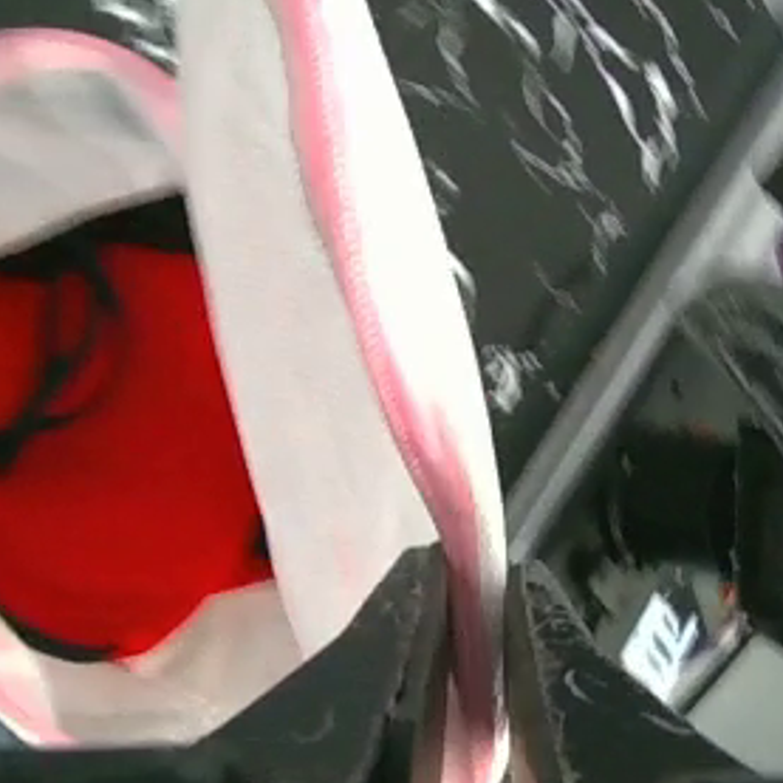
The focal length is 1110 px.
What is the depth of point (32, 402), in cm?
27.1
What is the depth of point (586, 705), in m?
0.092
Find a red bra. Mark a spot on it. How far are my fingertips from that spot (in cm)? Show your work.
Where the fingertips would meet: pixel (481, 577), depth: about 14.9 cm
Red bra: pixel (57, 456), depth: about 27.1 cm
Ahead = object depth - fingertip depth = 27.1 - 14.9 = 12.2 cm
Right of the fingertips: about -10.6 cm
Down from the fingertips: about -1.4 cm
Total distance = sqrt(ahead^2 + right^2 + down^2) = sqrt(12.2^2 + (-10.6)^2 + (-1.4)^2) = 16.2 cm
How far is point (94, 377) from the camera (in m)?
0.278
